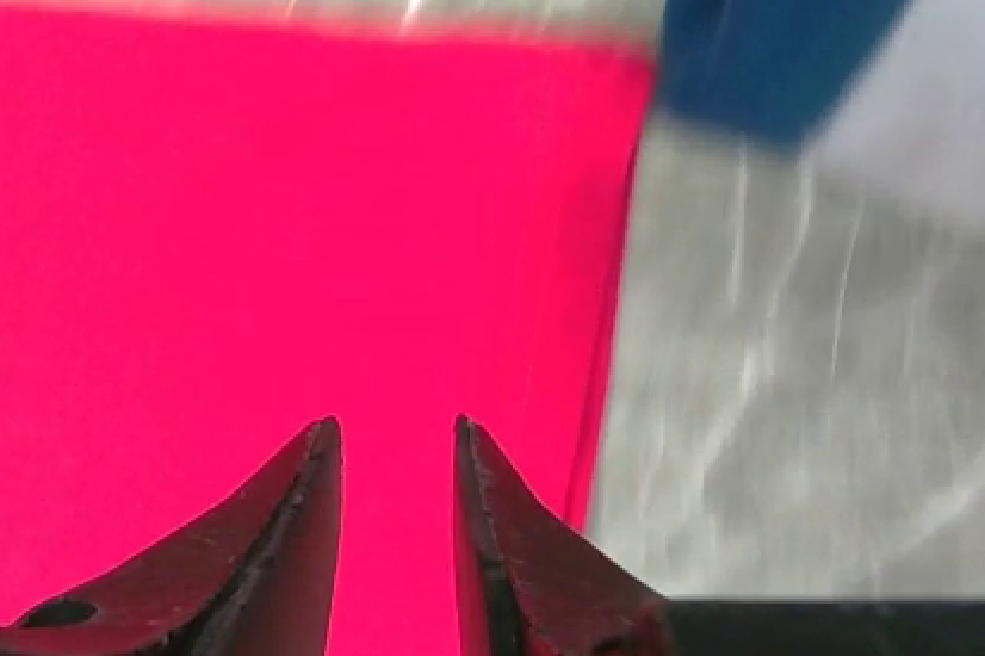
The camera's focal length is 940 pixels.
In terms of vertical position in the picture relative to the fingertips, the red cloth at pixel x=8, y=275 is further up.
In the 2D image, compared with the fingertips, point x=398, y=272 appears higher.
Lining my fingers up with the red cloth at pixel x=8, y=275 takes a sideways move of 8.8 centimeters left.
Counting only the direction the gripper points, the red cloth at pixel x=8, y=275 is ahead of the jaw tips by 6.0 centimeters.
